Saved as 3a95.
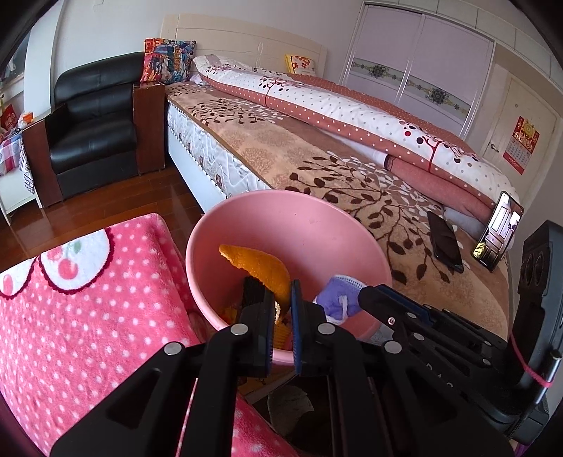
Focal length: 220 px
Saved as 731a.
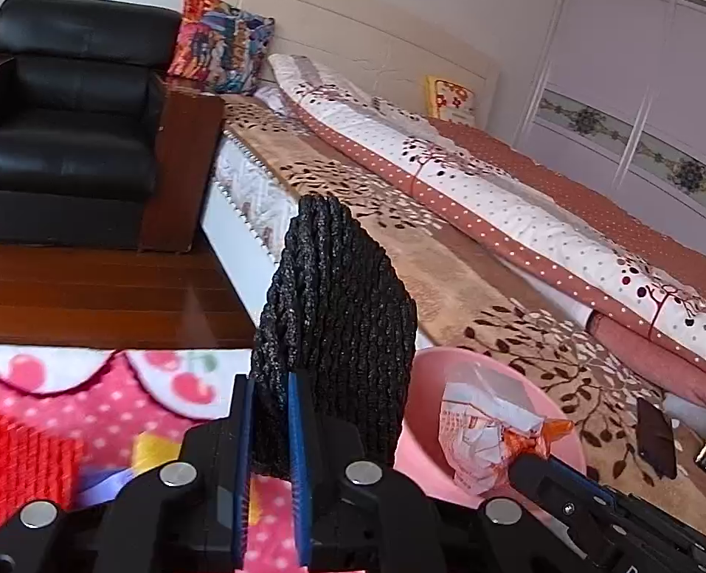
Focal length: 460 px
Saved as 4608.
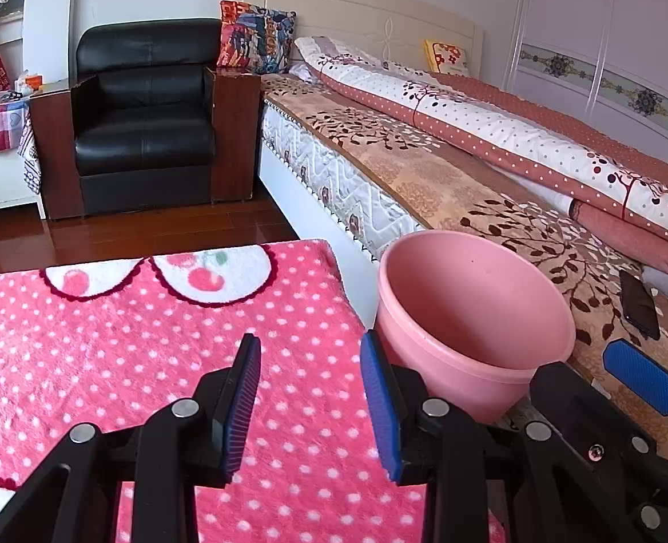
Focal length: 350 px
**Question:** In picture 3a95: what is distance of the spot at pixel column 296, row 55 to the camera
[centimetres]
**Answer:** 162.4

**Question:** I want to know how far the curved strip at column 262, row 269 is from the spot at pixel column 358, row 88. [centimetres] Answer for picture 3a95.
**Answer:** 299.9

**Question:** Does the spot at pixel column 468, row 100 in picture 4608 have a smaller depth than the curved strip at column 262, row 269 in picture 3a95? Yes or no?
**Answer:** No

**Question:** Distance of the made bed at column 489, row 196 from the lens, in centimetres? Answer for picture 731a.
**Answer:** 86.5

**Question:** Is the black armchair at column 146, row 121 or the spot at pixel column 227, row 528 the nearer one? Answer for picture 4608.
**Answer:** spot at pixel column 227, row 528

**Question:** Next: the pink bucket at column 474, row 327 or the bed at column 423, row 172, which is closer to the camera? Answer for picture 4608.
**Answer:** pink bucket

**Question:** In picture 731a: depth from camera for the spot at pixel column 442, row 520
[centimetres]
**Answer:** 7.9

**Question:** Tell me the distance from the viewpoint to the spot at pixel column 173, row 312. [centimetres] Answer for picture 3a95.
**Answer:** 16.6

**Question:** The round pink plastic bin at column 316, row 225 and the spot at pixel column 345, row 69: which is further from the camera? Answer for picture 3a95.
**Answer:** spot at pixel column 345, row 69

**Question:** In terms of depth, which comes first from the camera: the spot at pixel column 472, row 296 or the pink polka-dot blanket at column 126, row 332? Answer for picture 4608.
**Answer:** pink polka-dot blanket at column 126, row 332

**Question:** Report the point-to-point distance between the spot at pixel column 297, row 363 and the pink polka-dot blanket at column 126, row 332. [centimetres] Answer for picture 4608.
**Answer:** 14.4

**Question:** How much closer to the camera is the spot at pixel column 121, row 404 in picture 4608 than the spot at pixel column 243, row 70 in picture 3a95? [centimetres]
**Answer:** 67.2

